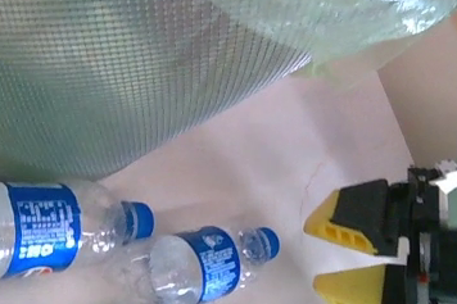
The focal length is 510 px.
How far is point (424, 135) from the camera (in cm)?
80.4
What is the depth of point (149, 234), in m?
0.363
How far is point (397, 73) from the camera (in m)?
0.826
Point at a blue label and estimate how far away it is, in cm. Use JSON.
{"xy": [44, 209], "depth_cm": 29.0}
